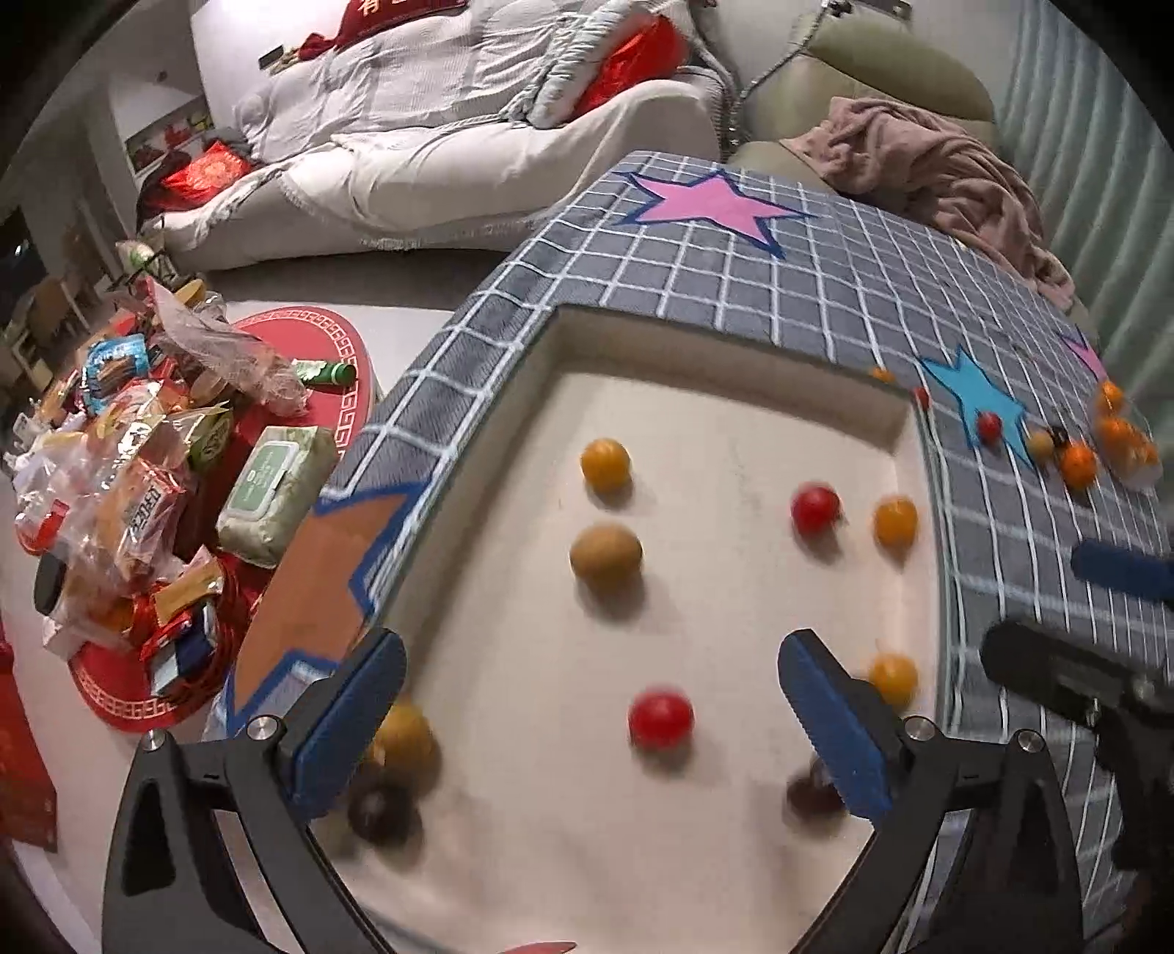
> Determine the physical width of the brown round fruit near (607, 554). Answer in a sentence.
The physical width of the brown round fruit near (607, 554) comes out to 26 mm.
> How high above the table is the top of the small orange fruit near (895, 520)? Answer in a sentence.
Measured up from the table, the highest point of the small orange fruit near (895, 520) is at 19 mm.
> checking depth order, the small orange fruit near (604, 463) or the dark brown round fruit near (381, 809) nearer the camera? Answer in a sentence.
Of the two, the small orange fruit near (604, 463) and the dark brown round fruit near (381, 809), the one nearest the camera is the dark brown round fruit.
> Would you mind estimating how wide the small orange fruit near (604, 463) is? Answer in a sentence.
The width across the small orange fruit near (604, 463) works out to 21 mm.
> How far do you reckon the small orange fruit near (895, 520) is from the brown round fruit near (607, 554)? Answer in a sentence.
As the crow flies, the small orange fruit near (895, 520) to the brown round fruit near (607, 554) is 136 mm.
